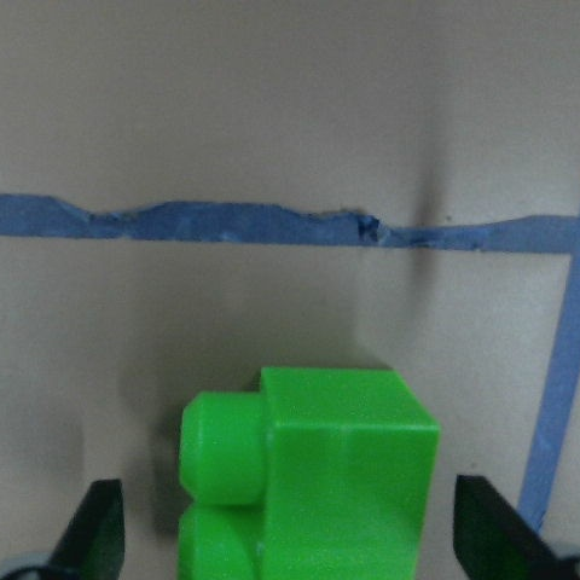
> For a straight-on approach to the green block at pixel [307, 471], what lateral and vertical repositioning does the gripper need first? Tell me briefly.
The move is 2 millimetres right and 22 millimetres up.
